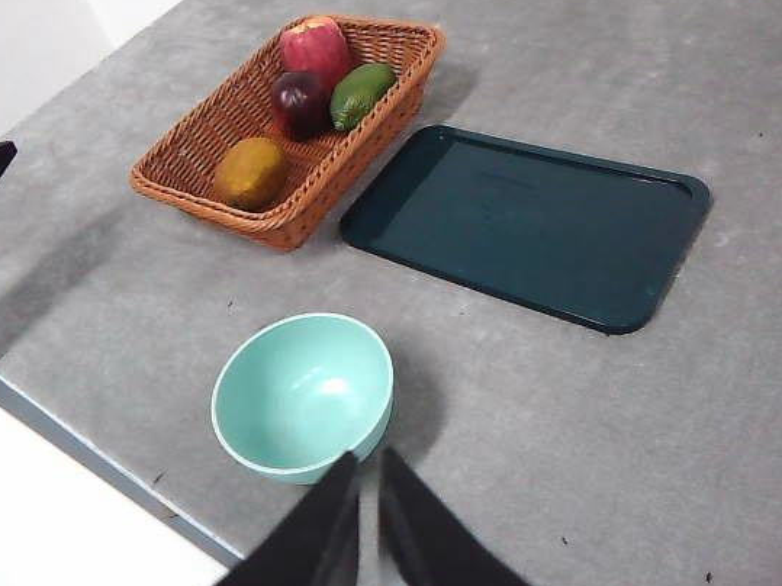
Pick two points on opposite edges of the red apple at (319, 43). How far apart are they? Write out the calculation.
Real span ≈ 5.6 cm
Edges: (306, 69), (331, 20)
Span in the image = √((331 - 306)² + (69 - 20)²) = 55 px
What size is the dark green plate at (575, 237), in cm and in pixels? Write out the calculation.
Real span ≈ 27.0 cm
Edges: (384, 168), (679, 264)
Span in the image = √((679 - 384)² + (264 - 168)²) = 310 px
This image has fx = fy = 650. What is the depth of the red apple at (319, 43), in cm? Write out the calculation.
Distance = focal length · real span / span in the image = 650 · 5.6 / 55 = 66.2 cm
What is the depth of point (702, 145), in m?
0.54
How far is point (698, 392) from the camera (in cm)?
41.2
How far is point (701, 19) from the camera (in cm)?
65.0
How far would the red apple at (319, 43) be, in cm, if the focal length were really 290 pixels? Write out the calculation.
Distance = focal length · real span / span in the image = 290 · 5.6 / 55 = 29.5 cm
